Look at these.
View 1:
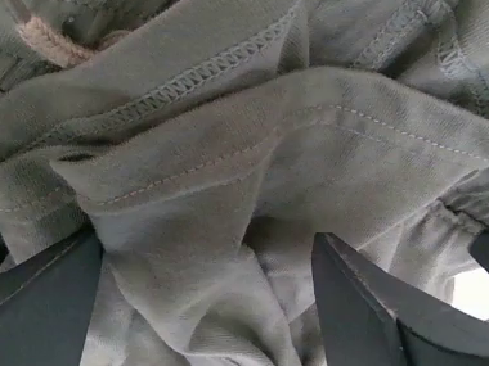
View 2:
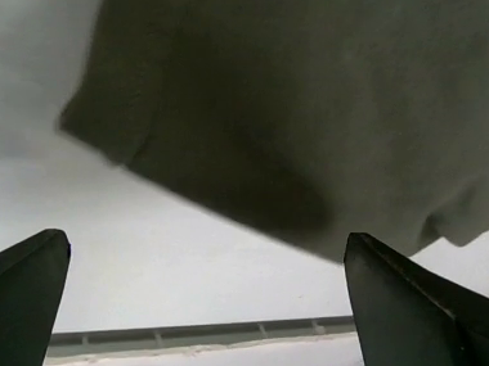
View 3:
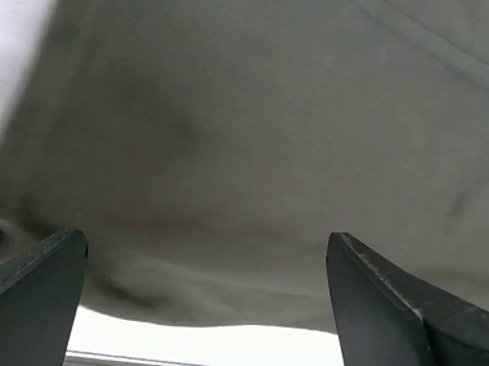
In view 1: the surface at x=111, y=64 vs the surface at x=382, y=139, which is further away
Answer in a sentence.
The surface at x=382, y=139 is more distant.

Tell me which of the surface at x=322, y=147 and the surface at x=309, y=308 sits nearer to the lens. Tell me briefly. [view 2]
Going with the surface at x=322, y=147.

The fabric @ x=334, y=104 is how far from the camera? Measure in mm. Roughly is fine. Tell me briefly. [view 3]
Around 237 millimeters.

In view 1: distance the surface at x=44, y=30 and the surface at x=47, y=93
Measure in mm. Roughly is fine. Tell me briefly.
Estimated: 16 millimeters.

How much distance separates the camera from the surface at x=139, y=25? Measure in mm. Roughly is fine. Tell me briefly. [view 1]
116 millimeters from the camera.

